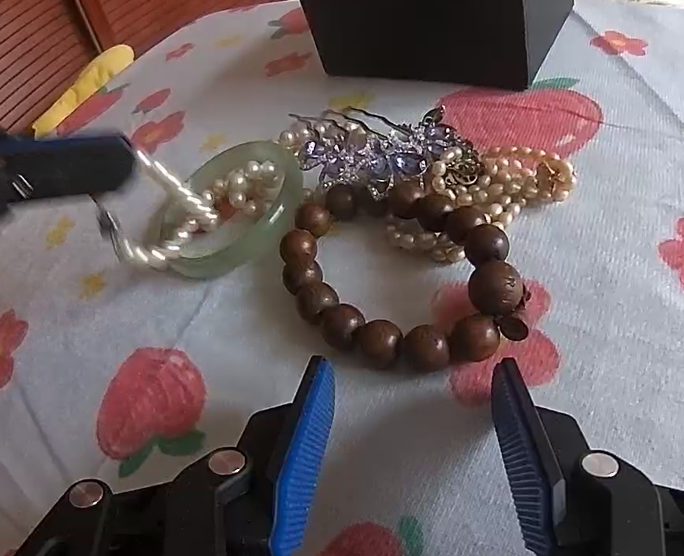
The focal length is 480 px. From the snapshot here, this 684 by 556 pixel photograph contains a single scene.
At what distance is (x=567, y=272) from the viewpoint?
0.141 meters

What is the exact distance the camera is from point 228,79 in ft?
1.059

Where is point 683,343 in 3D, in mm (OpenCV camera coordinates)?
(97, 20, 113)

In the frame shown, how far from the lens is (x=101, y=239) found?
0.771 feet

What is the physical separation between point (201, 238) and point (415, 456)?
0.440 feet

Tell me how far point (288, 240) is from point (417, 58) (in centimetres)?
12.9

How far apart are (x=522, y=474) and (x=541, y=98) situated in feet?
0.601

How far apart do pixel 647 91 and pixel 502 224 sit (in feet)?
0.395

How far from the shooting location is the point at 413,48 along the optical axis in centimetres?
22.7

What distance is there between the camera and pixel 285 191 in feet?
0.635

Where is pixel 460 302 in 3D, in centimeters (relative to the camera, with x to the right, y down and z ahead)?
(3.7, 0.8, 14.7)

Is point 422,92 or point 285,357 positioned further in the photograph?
point 422,92

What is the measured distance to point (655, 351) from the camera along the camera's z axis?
0.377ft

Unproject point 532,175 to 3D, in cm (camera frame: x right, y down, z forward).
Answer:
(7.1, -3.8, 16.7)

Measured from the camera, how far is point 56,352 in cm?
19.1

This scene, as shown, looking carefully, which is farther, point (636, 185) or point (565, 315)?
point (636, 185)

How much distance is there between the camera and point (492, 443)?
0.381 feet

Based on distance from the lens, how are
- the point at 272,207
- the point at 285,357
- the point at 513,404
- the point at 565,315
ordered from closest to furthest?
the point at 513,404 < the point at 565,315 < the point at 285,357 < the point at 272,207

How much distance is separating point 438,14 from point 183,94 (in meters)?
0.210

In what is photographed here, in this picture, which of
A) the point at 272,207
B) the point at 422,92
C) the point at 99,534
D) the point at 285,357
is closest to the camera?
the point at 99,534

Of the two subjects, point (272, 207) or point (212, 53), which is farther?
point (212, 53)

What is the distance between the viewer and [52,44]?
75.6 cm
